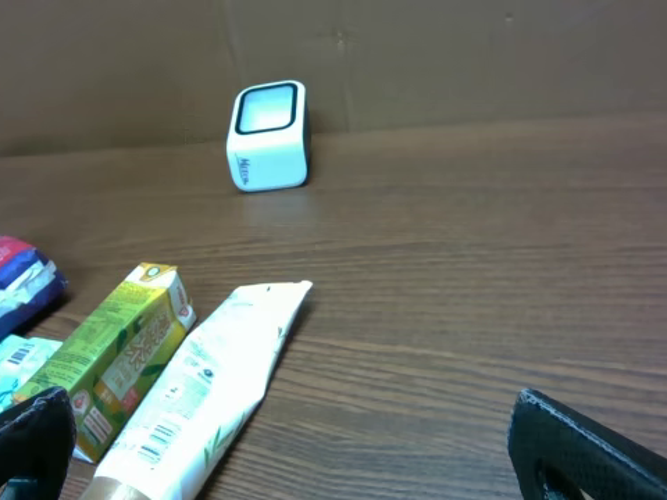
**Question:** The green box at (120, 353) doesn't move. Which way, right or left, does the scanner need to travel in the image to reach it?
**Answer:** left

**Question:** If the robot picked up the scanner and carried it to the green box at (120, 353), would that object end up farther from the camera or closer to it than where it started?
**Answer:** closer

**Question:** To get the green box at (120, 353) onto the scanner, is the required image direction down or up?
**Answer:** up

